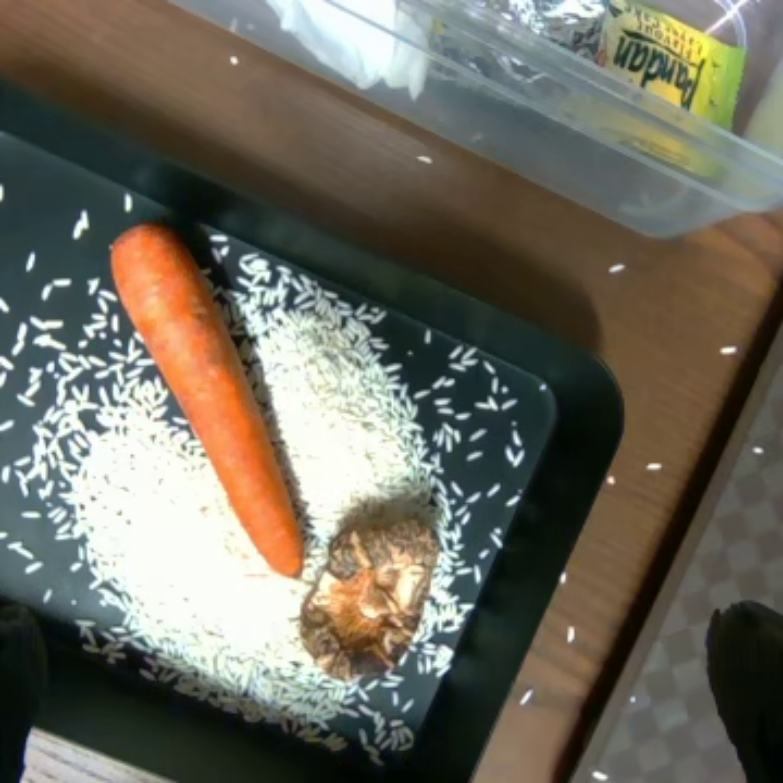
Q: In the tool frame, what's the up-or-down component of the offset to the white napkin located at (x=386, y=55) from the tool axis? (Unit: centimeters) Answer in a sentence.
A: Relative to where the jaws point in the wrist view, the white napkin located at (x=386, y=55) is 7.0 cm up.
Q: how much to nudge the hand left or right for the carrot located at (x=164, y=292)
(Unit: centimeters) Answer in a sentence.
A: The left/right displacement of the carrot relative to the tool tip is 7.3 cm to the left.
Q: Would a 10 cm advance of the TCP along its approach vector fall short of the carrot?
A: yes
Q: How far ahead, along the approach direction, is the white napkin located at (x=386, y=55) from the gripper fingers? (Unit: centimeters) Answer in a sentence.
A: Along where the gripper points, the separation between its tips and the white napkin located at (x=386, y=55) is 18.4 cm.
